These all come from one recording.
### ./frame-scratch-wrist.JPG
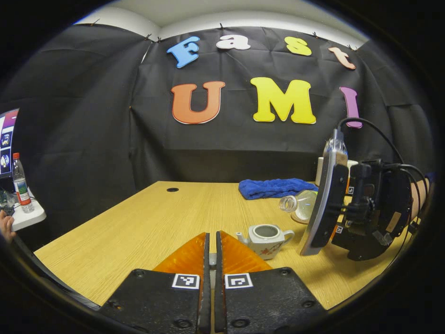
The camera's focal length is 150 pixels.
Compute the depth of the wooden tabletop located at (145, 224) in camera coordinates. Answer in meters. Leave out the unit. 0.309
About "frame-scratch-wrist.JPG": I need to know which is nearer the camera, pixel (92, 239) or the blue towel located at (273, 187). pixel (92, 239)
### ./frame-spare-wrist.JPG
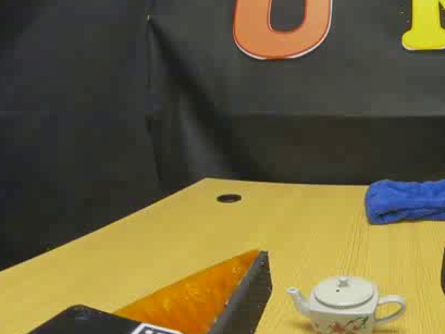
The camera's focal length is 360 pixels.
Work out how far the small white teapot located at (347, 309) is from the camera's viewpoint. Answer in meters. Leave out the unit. 0.239
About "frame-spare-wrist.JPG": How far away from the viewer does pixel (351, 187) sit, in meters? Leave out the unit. 0.700
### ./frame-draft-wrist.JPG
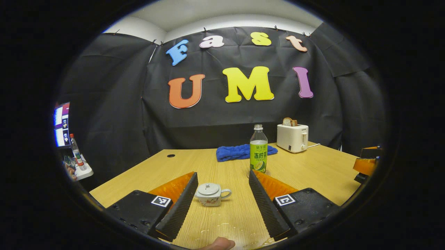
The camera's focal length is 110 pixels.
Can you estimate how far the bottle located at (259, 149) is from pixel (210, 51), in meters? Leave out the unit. 0.923
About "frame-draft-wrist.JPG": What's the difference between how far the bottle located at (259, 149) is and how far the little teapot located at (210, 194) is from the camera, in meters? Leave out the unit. 0.111
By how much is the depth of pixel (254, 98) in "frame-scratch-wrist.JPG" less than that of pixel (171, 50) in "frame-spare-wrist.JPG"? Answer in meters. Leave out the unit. 0.208
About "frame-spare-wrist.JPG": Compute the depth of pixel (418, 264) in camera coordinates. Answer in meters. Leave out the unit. 0.361
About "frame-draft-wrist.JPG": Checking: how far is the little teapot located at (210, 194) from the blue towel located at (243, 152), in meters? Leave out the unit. 0.351
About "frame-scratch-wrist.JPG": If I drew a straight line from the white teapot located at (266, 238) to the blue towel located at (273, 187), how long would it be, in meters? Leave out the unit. 0.397
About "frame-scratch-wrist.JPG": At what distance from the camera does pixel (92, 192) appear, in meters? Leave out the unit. 0.526
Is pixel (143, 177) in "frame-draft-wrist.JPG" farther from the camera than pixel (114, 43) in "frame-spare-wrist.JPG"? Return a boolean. False
